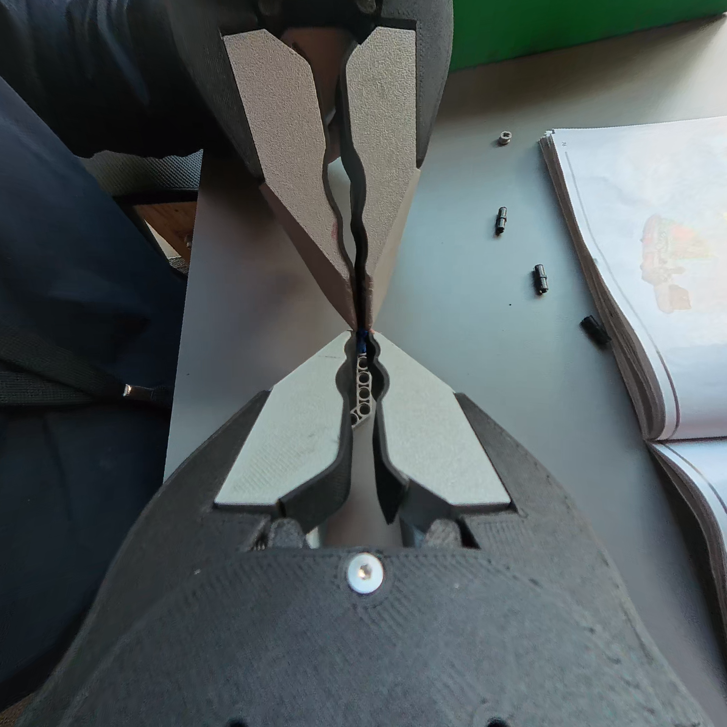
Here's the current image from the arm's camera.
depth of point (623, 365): 150 mm
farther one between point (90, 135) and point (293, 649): point (90, 135)
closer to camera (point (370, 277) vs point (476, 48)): point (370, 277)
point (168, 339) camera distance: 214 mm
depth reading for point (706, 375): 131 mm
